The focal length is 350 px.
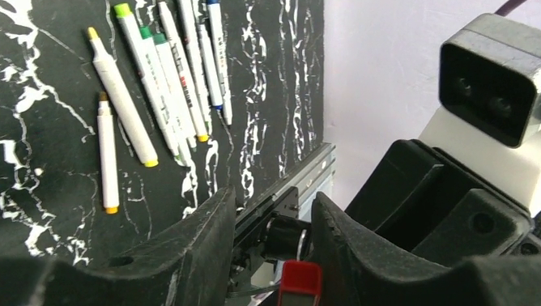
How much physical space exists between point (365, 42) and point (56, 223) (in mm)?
546

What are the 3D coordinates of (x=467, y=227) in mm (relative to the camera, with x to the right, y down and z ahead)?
(75, 28, 130)

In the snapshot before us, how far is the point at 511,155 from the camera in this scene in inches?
5.65

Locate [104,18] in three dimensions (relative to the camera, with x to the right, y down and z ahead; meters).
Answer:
(-0.114, -0.092, 0.241)

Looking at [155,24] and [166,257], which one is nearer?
[166,257]

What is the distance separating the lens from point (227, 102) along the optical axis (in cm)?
36.9

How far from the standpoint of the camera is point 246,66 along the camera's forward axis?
406 mm

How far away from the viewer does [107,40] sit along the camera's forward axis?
24.5cm

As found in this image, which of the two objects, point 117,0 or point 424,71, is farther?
point 424,71

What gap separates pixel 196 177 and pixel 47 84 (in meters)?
0.166

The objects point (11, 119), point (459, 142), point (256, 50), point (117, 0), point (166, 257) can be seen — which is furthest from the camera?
point (256, 50)

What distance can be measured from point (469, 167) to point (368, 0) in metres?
0.515

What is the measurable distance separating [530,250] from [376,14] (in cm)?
53.8

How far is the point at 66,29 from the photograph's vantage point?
219mm

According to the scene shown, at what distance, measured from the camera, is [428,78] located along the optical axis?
58.5 centimetres

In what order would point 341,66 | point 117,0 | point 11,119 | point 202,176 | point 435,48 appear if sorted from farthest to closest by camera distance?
point 341,66, point 435,48, point 202,176, point 117,0, point 11,119

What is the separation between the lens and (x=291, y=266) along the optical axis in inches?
4.64

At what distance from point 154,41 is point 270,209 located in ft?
0.980

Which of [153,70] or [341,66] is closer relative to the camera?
[153,70]

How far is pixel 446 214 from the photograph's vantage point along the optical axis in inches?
5.82

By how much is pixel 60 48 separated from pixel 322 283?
0.209 m

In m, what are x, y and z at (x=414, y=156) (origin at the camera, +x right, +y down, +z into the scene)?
(0.062, 0.002, 0.149)

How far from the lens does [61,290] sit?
4.0 centimetres
